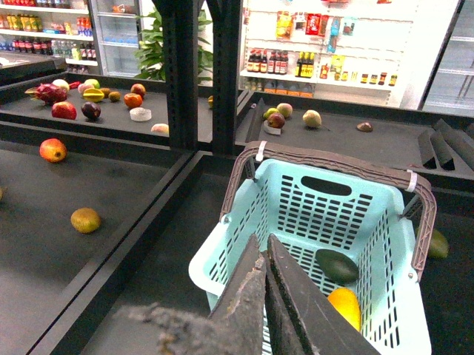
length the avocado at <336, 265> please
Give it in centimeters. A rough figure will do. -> around 9 cm
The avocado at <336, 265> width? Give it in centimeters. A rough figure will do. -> around 6 cm
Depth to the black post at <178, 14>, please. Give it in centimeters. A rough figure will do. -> around 78 cm
